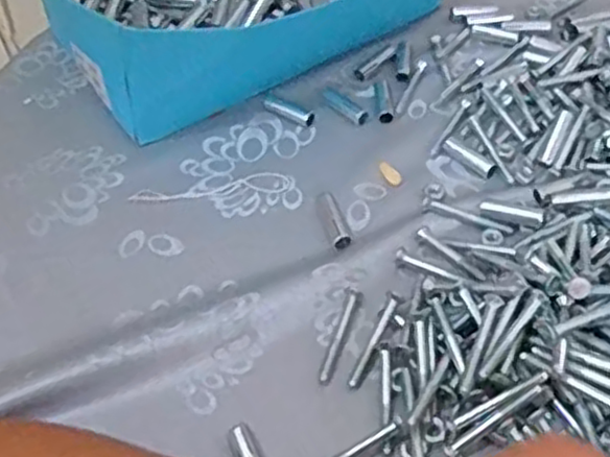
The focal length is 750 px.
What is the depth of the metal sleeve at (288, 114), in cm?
54.6
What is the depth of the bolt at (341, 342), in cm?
41.0
